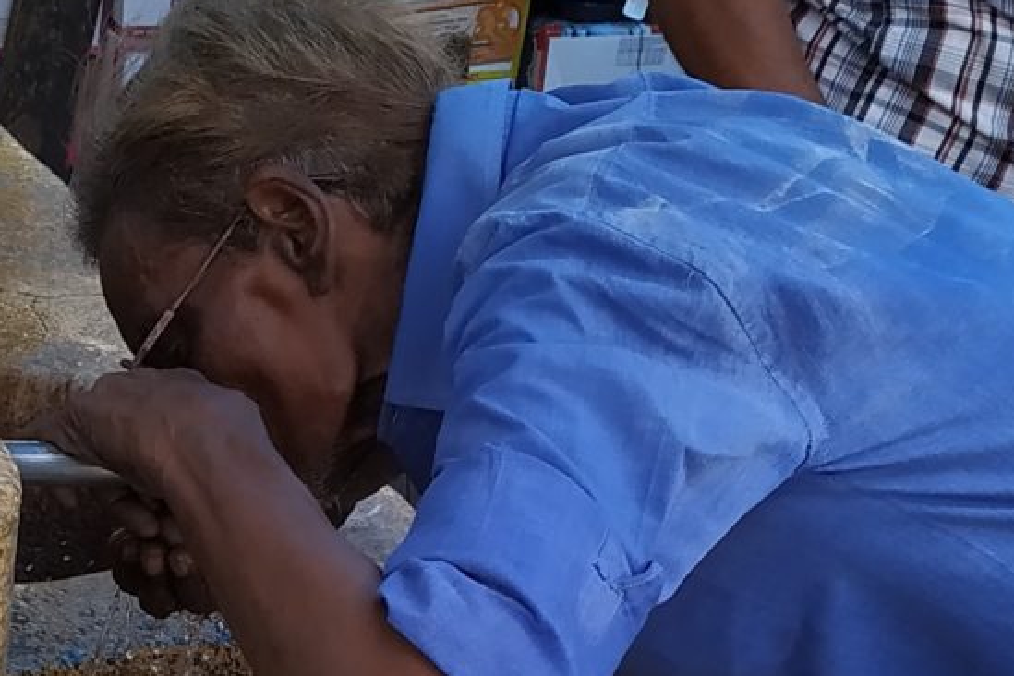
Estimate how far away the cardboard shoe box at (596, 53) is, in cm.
372.7
